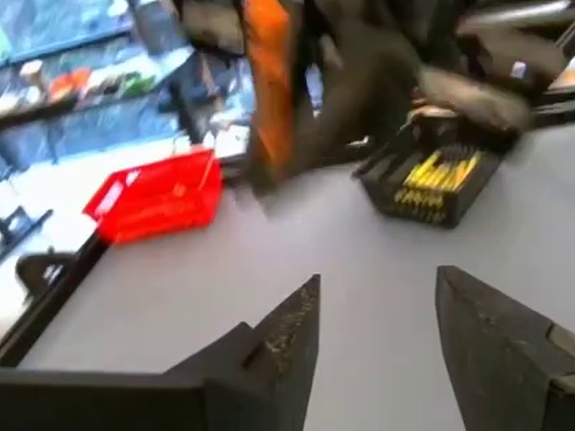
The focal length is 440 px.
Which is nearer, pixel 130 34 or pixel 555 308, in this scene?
pixel 555 308

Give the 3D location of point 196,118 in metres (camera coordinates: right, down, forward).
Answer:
(-0.456, -0.494, 2.290)

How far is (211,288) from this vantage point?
17.06 inches

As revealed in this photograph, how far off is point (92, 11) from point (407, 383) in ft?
11.38

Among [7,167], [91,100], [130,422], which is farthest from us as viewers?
[7,167]

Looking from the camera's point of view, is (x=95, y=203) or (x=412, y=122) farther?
(x=95, y=203)

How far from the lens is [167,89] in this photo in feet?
6.99

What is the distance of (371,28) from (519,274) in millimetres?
241

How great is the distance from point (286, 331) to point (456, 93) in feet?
0.50

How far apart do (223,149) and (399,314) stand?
1.336 ft

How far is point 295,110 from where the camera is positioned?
18.3cm

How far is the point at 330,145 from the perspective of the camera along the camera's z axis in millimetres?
183

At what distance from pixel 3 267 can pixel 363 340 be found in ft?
9.01

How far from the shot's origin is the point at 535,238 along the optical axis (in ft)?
1.18

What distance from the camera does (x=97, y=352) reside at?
0.40 metres

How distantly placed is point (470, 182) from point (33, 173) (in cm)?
399.8

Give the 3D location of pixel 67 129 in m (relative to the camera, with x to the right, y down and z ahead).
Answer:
(-1.683, -0.667, 3.550)

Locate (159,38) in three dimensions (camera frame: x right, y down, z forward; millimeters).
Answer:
(-852, -1186, 3031)

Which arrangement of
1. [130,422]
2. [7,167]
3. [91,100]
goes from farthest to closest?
[7,167]
[91,100]
[130,422]

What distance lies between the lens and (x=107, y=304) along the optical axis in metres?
0.46

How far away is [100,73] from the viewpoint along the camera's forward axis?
2131 mm

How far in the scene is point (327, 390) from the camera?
29.9cm

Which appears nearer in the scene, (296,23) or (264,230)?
(296,23)
